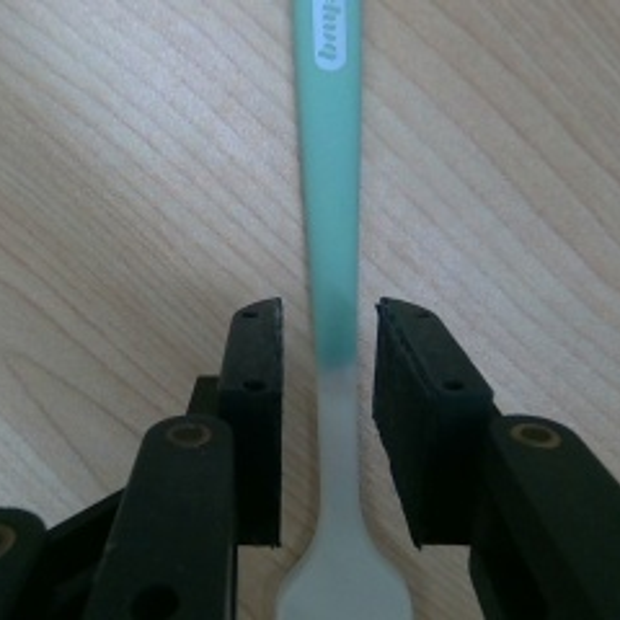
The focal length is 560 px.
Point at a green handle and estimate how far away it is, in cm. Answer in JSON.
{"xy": [326, 226], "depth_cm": 12.5}
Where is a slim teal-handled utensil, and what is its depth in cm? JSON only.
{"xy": [342, 585], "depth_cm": 12.0}
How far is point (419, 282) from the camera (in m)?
0.131
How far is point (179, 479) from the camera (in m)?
0.063
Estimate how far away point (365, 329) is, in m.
0.133
